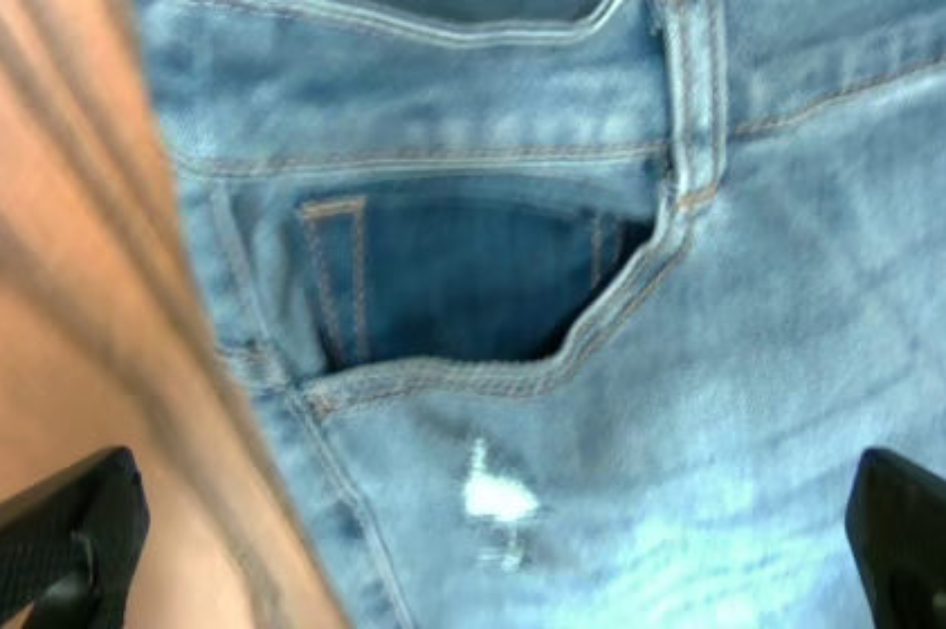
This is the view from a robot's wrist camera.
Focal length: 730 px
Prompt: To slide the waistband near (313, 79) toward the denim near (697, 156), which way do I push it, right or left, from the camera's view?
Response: Right

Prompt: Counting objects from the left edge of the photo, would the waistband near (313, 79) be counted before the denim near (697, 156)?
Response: Yes

